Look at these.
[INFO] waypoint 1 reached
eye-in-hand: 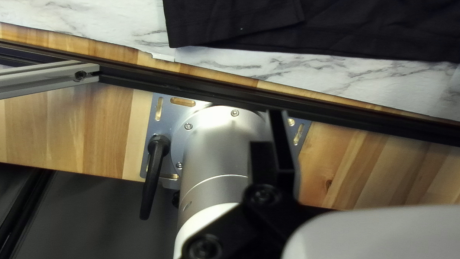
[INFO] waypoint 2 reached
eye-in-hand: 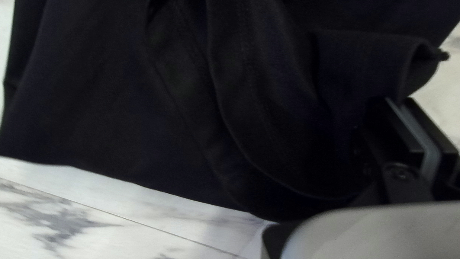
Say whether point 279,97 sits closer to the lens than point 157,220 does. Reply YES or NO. YES.
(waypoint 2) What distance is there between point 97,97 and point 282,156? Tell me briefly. Best guess: 3.9 inches.
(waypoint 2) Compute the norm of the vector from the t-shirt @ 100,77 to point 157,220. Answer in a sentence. They're about 6.1 inches apart.
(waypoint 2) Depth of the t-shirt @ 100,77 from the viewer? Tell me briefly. Close to 7.8 inches.
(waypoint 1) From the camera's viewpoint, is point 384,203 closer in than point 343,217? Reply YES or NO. NO.
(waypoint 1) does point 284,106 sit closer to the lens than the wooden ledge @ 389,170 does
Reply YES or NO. YES.
